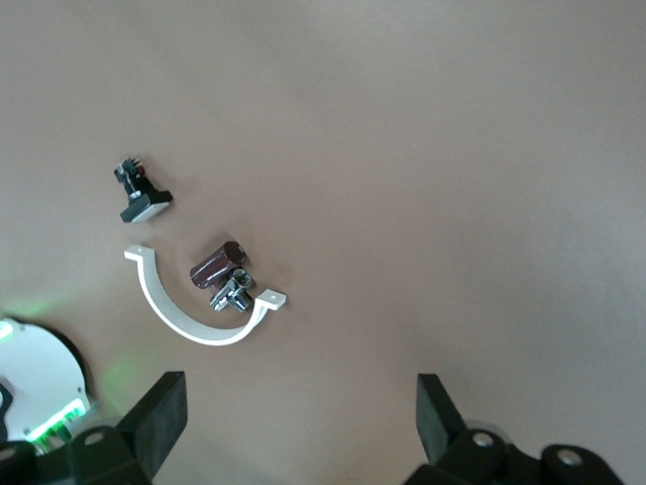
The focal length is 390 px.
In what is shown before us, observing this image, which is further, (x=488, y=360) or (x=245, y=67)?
(x=488, y=360)

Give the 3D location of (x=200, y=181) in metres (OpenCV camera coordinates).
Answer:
(-0.133, -0.069, 0.414)

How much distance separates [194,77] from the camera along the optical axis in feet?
1.228

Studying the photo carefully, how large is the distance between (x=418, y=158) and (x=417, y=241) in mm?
78

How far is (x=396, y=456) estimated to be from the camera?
469 millimetres

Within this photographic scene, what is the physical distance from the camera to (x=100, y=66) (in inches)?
15.75

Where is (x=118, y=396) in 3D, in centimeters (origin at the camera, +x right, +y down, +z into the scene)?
(-31.7, 22.9, 59.2)

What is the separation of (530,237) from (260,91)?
0.897ft

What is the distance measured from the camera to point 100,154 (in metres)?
0.440

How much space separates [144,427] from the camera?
0.118 m

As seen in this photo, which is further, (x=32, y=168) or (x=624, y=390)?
(x=32, y=168)

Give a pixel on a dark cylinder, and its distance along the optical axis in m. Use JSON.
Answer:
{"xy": [217, 265], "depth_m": 0.414}

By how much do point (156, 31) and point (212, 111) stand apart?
8.9cm

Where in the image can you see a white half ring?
(179, 320)

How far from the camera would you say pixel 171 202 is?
0.435 metres

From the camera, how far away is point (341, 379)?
17.78 inches

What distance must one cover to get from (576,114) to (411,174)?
131 millimetres

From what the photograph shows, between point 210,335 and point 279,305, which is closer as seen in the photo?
point 279,305

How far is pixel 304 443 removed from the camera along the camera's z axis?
507 millimetres
